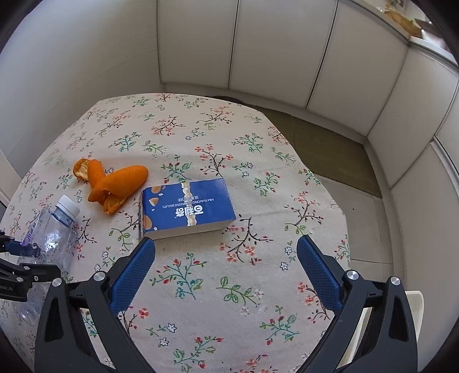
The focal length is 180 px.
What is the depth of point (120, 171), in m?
0.186
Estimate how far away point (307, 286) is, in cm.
15.1
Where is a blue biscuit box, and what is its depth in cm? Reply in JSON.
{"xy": [185, 207], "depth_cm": 17.5}
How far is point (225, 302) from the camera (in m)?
0.142
